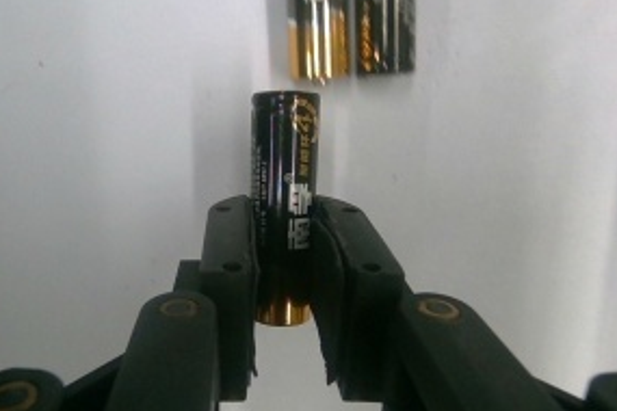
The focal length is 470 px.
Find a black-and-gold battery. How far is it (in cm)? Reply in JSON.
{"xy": [384, 1], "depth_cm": 10.7}
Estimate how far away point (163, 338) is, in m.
0.065
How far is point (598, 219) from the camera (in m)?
0.135
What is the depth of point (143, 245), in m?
0.132
